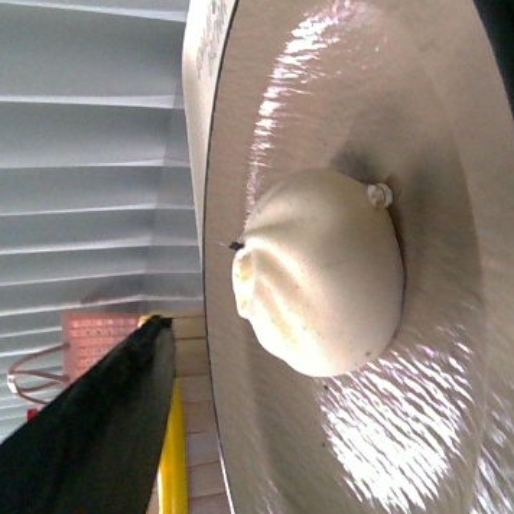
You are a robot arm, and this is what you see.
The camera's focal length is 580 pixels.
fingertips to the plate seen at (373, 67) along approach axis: 3.1 inches.
